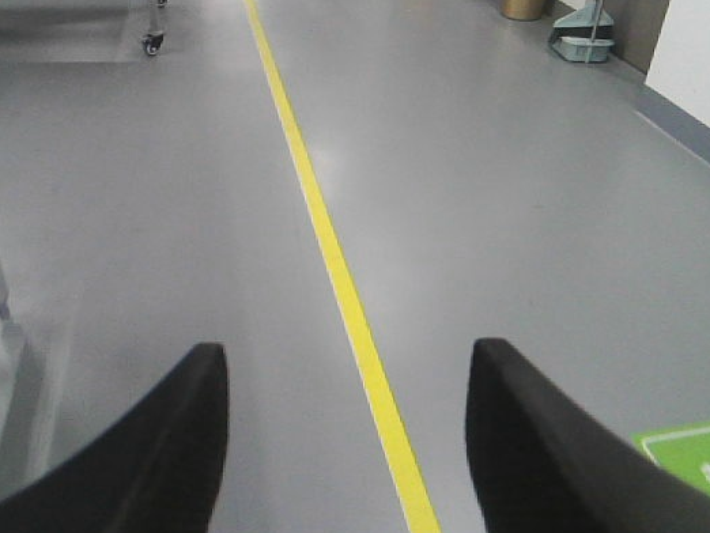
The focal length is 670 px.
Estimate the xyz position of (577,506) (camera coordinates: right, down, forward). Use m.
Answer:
(0.024, 0.026, 0.076)

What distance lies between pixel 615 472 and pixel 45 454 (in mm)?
1396

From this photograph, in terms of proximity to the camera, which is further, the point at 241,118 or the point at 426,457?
the point at 241,118

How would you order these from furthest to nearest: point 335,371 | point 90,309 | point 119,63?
1. point 119,63
2. point 90,309
3. point 335,371

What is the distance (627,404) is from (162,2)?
10.204ft

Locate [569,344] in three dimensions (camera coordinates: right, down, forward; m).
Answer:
(0.506, 0.183, 1.614)

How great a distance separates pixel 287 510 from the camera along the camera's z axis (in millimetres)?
1225

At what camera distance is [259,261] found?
1.793 m

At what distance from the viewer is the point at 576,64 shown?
3.184 meters

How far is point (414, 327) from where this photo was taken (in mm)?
1629

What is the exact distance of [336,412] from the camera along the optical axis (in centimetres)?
140.6

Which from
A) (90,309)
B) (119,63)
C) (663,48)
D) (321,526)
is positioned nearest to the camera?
(321,526)

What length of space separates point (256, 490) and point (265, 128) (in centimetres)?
149.6

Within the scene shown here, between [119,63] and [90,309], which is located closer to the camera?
[90,309]

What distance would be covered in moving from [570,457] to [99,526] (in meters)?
0.053

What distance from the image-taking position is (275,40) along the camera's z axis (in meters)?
3.191

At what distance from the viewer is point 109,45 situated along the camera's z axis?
9.835 ft

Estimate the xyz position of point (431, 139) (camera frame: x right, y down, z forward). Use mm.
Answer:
(282, -467, 2440)

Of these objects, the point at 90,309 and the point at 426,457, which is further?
the point at 90,309

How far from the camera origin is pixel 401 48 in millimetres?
3210

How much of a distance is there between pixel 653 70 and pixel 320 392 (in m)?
2.022

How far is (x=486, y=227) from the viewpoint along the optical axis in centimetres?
199.5

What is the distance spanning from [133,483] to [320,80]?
2872 mm
